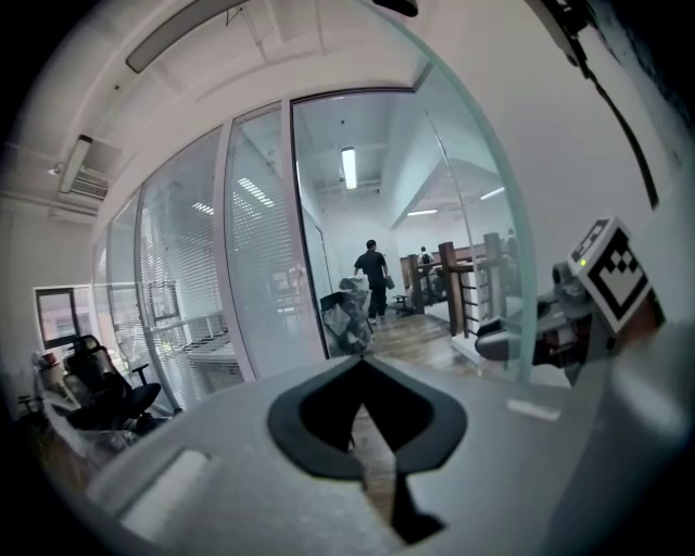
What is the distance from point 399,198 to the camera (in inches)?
119.21

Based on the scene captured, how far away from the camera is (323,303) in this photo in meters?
1.831

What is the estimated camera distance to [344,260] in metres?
4.090

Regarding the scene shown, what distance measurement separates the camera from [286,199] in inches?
27.62

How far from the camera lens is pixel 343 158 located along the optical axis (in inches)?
85.94

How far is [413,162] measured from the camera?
2020mm

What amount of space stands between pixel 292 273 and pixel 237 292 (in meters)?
0.316

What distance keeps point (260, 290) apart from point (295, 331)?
0.259m

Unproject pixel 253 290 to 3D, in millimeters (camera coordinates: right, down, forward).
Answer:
(-475, 68, 716)

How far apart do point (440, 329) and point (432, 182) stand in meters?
2.105

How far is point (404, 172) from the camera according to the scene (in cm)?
239.3

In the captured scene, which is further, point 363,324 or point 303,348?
point 363,324

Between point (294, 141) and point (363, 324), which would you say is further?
point (363, 324)

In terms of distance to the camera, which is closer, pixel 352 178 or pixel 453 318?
pixel 453 318

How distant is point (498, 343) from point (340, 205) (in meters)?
4.389

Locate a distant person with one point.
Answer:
(371, 278)

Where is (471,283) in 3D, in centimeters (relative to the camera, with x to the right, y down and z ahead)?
(125.7, 8.2, 151.1)

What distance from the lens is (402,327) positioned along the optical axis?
2651mm
